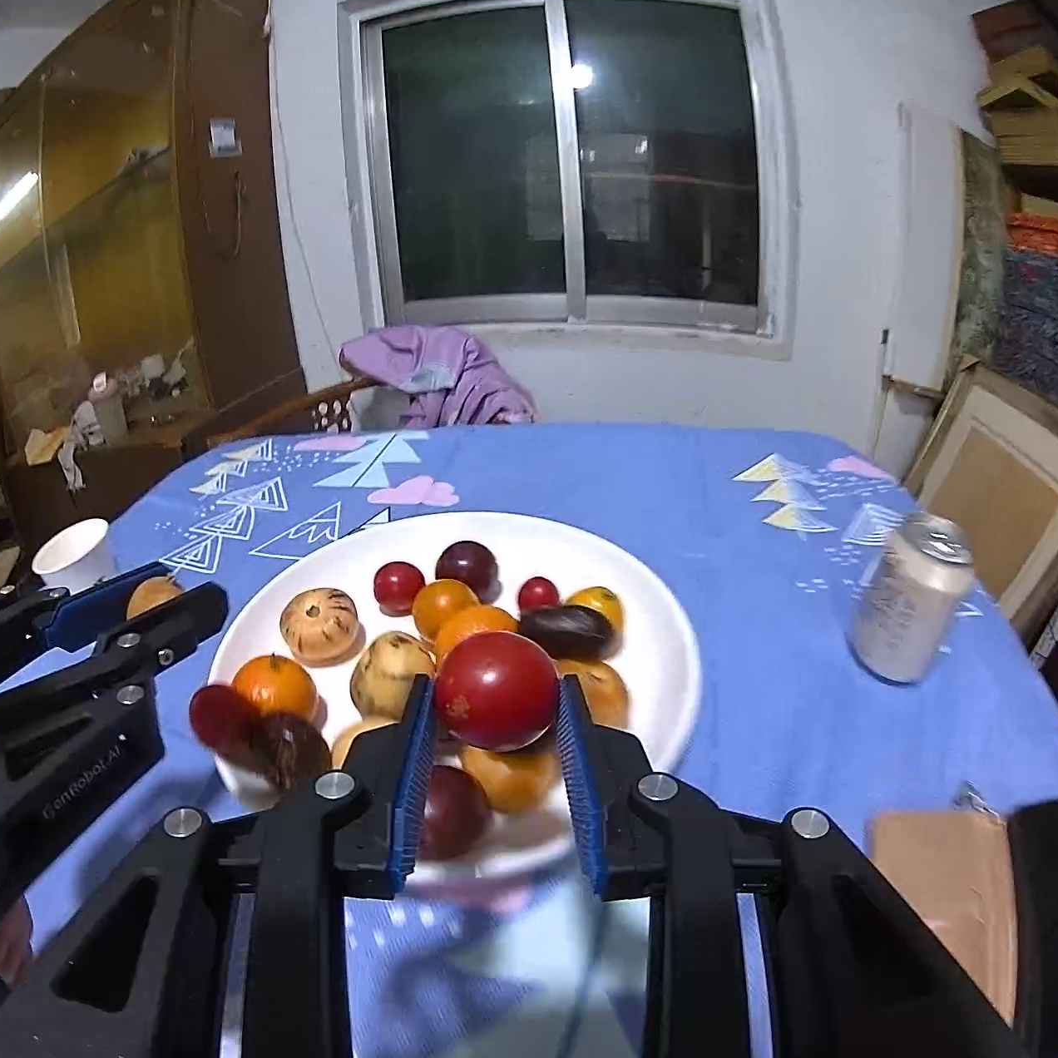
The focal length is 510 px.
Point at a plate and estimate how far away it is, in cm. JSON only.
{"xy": [654, 610], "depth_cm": 27.8}
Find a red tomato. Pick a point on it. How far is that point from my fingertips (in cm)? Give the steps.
Where the fingertips would meet: pixel (502, 702), depth ≈ 12.9 cm
Red tomato: pixel (496, 689), depth ≈ 11.0 cm
Ahead = object depth - fingertip depth = 11.0 - 12.9 = -1.9 cm
Right of the fingertips ≈ -0.2 cm
Down from the fingertips ≈ -0.8 cm
Total distance = √(ahead² + right² + down²) = √((-1.9)² + (-0.2)² + (-0.8)²) = 2.1 cm
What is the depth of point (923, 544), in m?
0.209
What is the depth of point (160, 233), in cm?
82.8
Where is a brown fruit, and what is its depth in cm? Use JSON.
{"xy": [152, 597], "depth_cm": 14.6}
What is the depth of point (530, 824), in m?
0.196
